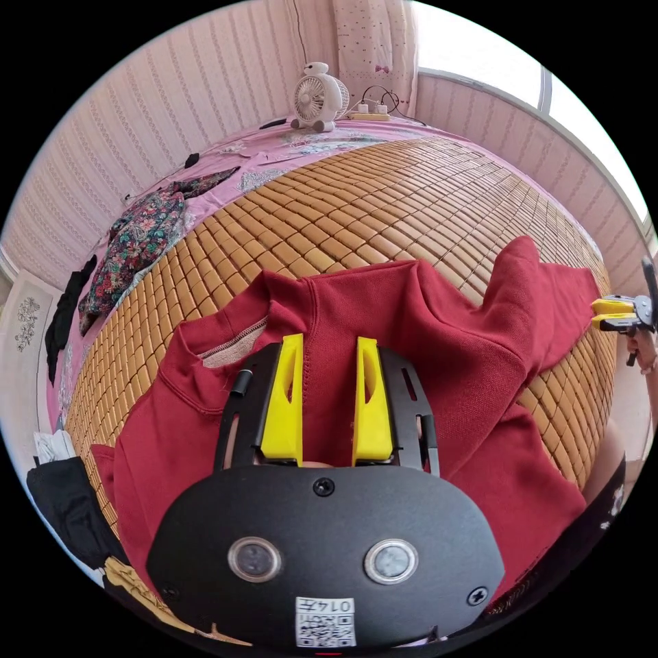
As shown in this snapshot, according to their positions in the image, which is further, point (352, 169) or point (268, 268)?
point (352, 169)

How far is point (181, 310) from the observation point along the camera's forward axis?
24.3 centimetres

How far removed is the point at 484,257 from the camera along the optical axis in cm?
22.9

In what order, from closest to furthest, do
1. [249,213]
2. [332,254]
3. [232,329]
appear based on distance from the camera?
[232,329] → [332,254] → [249,213]

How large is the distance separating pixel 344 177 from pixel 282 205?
154mm

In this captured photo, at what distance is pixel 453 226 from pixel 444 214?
0.032 m

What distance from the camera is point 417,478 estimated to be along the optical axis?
48mm

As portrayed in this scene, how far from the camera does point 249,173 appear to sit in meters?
0.389

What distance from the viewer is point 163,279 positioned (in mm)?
276

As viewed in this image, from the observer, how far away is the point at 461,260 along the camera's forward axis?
228 mm

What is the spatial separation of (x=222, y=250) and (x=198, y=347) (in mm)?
180

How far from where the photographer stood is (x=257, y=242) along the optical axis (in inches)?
10.66

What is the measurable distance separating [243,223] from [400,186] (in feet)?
1.019

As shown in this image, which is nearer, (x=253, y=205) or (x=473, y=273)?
(x=473, y=273)

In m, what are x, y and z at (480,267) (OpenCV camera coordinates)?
(0.215, -0.100, 0.222)

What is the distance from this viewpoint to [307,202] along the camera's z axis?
0.978 ft

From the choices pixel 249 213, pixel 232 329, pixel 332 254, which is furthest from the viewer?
pixel 249 213

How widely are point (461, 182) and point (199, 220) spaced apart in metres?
0.623

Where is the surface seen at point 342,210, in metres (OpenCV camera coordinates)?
(0.017, -0.207, 0.281)

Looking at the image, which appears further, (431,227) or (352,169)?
(352,169)

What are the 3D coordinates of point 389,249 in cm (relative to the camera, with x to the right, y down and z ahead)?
(7.8, -11.7, 24.1)

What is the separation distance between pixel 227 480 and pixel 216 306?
0.244 meters

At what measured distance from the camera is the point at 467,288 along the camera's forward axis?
0.210m
